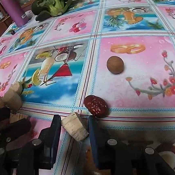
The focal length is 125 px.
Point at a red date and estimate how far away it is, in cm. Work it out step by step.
Position in the image: (95, 106)
Opposite edges: (86, 96), (106, 116)
Size in pixels = √((106 - 86)² + (116 - 96)²) = 28 px
True size ≈ 3.0 cm
Distance = focal length × true size / size in pixels = 125 × 3.0 / 28 = 13.4 cm
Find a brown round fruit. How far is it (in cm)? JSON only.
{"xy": [115, 64], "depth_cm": 13.9}
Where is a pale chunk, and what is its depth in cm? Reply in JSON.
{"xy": [74, 128], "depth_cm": 10.9}
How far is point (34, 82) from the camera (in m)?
0.201
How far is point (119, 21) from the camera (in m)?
0.219
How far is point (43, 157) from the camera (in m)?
0.068
